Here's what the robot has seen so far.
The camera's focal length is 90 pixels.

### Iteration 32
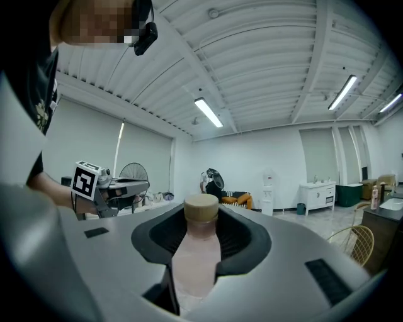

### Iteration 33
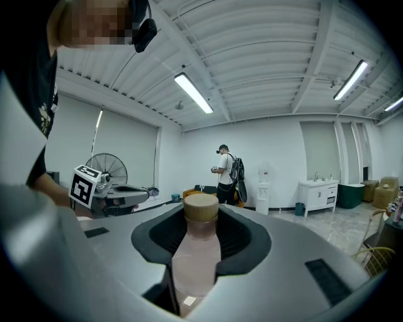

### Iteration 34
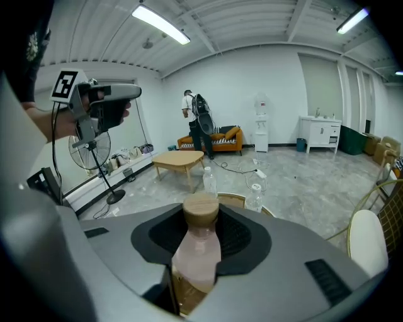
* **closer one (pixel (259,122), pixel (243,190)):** pixel (243,190)
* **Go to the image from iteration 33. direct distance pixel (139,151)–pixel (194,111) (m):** 2.1
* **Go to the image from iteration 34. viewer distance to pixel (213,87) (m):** 2.3
